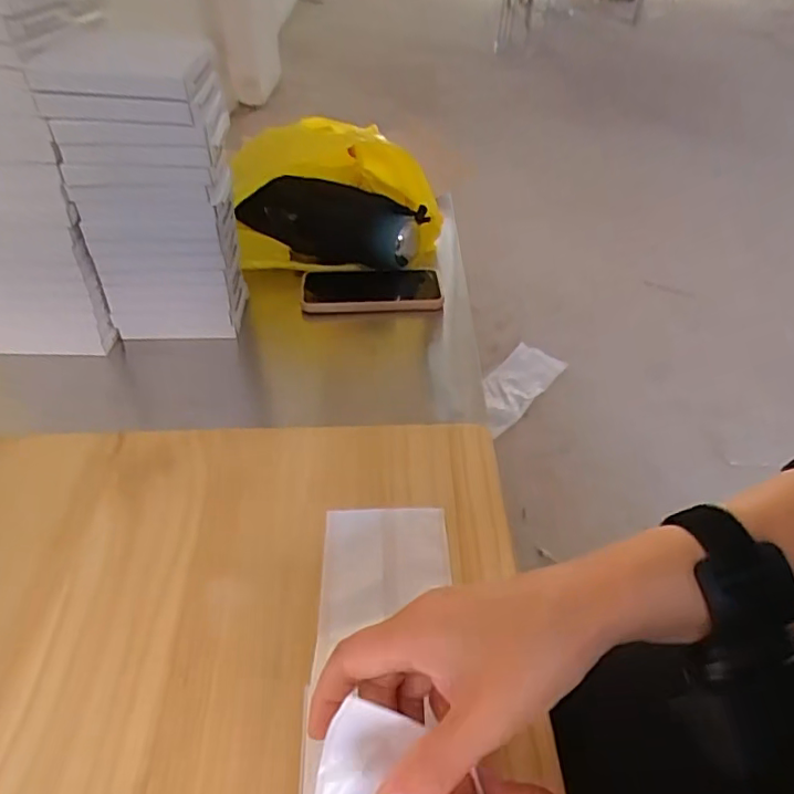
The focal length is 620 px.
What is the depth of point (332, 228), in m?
0.725
